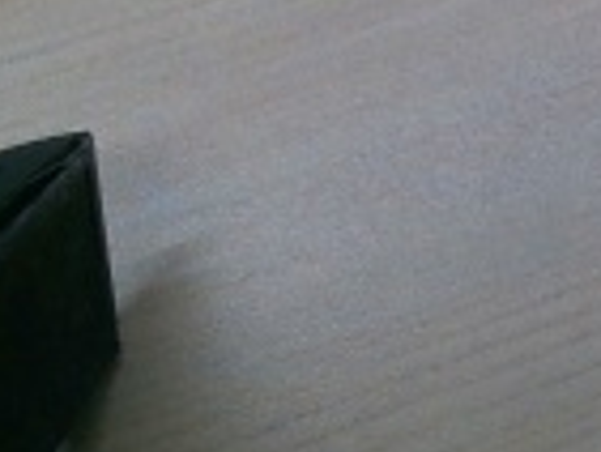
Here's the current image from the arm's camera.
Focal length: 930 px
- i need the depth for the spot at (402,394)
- 9.8 cm
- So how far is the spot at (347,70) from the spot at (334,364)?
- 3.5 cm
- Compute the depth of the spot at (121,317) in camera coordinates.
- 11.0 cm
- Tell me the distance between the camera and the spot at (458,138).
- 10.6 cm
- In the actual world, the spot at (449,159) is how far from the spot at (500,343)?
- 2.2 cm
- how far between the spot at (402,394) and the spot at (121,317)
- 3.3 cm
